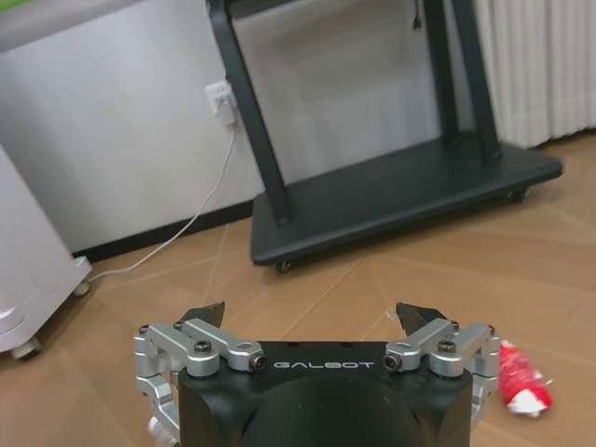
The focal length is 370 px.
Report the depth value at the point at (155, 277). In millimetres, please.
Approximately 1049 millimetres.
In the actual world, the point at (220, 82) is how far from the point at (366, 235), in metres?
Around 0.648 metres, point to point.
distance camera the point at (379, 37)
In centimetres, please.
I'd estimate 103.7 centimetres.
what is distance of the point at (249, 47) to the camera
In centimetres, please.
About 103.6 centimetres from the camera.
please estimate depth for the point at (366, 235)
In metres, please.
I'd say 0.783 metres.
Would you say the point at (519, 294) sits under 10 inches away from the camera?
No
